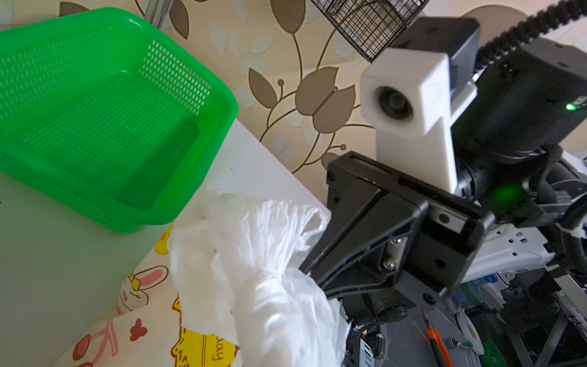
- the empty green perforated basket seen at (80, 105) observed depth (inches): 15.1
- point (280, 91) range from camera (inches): 27.2
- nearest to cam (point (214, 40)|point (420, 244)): point (420, 244)
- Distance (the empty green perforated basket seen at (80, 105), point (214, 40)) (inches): 15.7
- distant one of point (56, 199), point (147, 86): point (147, 86)
